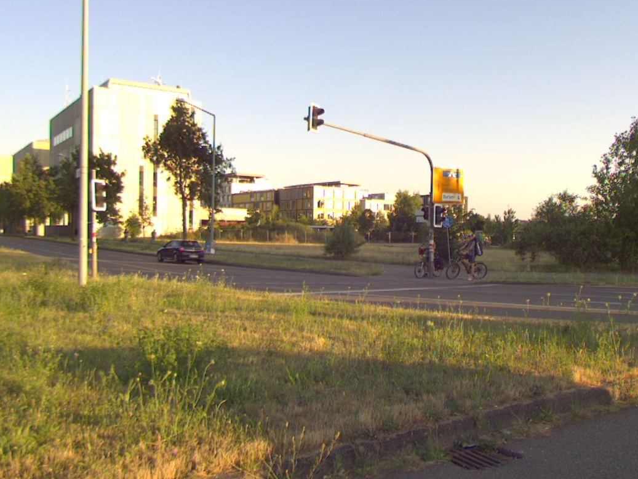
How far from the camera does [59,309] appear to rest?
10.6 metres

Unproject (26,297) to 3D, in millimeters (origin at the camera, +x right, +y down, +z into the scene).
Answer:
(-5302, 1014, 11475)

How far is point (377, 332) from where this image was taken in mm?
8103

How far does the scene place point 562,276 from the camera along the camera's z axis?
2426cm

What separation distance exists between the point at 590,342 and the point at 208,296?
24.4ft

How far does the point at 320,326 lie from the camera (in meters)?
8.67

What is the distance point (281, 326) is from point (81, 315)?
112 inches

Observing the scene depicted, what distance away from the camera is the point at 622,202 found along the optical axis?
31.5 metres

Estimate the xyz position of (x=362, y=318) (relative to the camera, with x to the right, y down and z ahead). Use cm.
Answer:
(69, 118, 943)

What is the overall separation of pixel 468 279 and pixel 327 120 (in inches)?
338

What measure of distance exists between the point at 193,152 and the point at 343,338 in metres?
39.1

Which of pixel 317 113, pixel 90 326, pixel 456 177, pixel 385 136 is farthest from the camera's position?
pixel 456 177

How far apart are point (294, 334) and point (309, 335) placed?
0.75ft

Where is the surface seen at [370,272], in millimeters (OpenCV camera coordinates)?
(2394, 1457, 28124)

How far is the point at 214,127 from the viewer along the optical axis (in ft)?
138

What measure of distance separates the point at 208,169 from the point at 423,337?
40.4 meters

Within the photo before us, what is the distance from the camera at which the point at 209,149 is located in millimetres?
45850

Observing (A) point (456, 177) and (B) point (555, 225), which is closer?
(A) point (456, 177)

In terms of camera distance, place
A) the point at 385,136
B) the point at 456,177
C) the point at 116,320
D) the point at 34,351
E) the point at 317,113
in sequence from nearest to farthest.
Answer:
the point at 34,351
the point at 116,320
the point at 317,113
the point at 385,136
the point at 456,177

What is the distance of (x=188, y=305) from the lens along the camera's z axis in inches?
436

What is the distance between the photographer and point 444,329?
769 cm

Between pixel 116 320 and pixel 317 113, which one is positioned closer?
pixel 116 320

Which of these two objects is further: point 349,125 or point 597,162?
point 597,162
